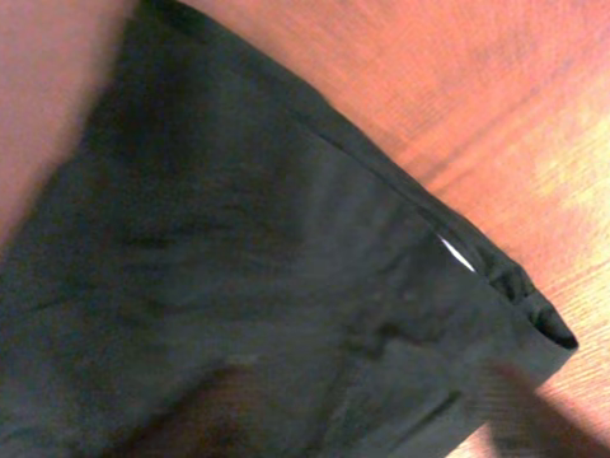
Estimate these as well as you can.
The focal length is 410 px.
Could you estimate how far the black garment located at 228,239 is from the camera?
Roughly 0.26 m.
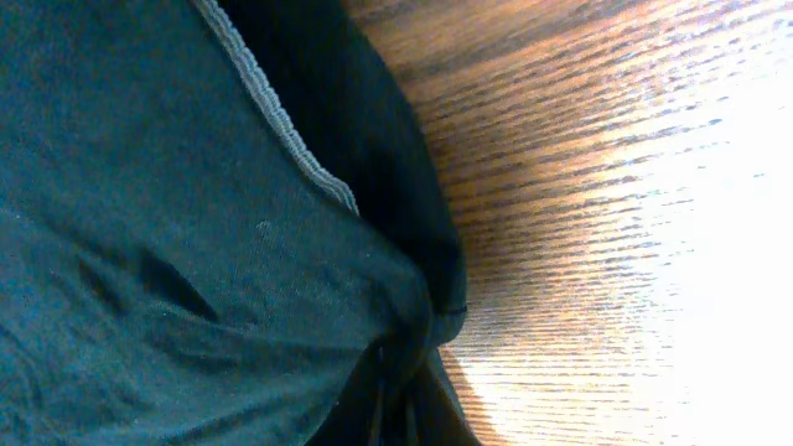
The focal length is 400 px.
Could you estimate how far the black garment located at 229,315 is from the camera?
Roughly 0.11 m.
